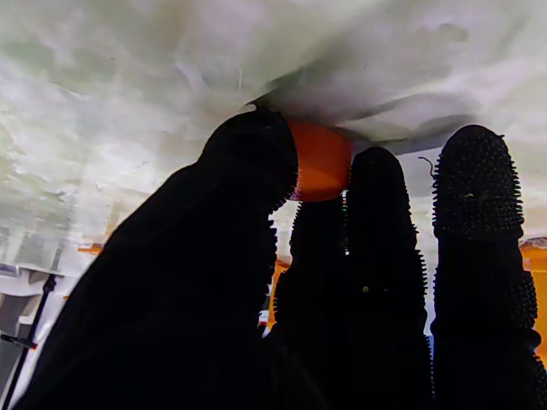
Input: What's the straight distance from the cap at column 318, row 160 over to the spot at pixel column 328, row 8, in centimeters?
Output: 4.9 centimeters
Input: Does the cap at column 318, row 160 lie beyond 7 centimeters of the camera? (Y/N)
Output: Y
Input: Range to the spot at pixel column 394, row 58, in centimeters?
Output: 8.3 centimeters
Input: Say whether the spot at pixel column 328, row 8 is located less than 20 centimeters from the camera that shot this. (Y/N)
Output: Y
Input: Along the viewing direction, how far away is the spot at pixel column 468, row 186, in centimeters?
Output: 9.6 centimeters
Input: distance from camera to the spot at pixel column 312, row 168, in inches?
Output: 4.6 inches
